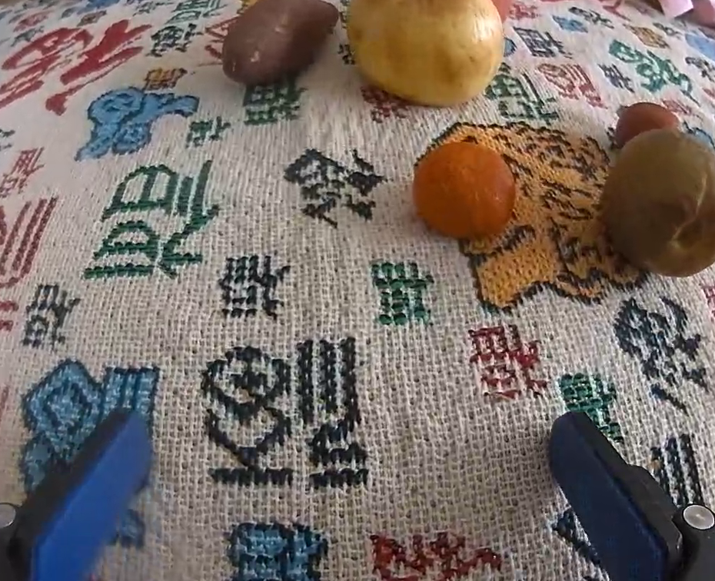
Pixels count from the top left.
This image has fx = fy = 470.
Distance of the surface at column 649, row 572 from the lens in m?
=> 0.059 meters
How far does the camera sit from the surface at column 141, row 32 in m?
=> 0.241 meters
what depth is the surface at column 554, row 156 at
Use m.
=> 0.173 meters
